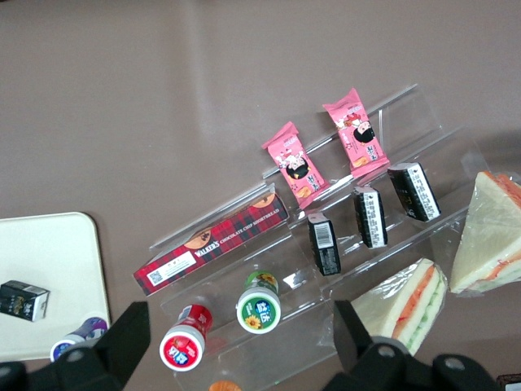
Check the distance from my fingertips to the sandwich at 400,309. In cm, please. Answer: Around 23.9 centimetres to the sandwich at 400,309.
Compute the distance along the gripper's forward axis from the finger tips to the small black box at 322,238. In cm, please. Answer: 24.4 centimetres ahead.
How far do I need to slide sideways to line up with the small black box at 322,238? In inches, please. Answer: That's 3.3 inches right.
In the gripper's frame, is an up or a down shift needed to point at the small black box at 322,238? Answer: It's down.
